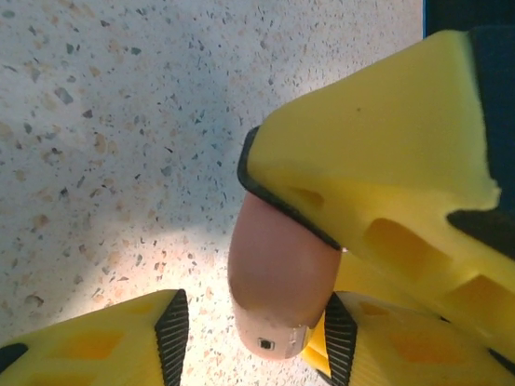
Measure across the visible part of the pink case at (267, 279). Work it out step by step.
Physical span ≈ 2.1 cm
Edge pixels: (227, 265), (328, 300)
Apparent span = √((328 − 227)² + (300 − 265)²) = 107 px
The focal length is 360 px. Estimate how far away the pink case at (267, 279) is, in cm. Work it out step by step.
Distance = focal length × physical span / apparent span = 360 × 2.1 / 107 = 7.1 cm
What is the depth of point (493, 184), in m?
0.036
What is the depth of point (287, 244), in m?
0.064
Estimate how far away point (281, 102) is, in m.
0.184
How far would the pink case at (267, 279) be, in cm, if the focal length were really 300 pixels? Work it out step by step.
Distance = focal length × physical span / apparent span = 300 × 2.1 / 107 = 5.9 cm
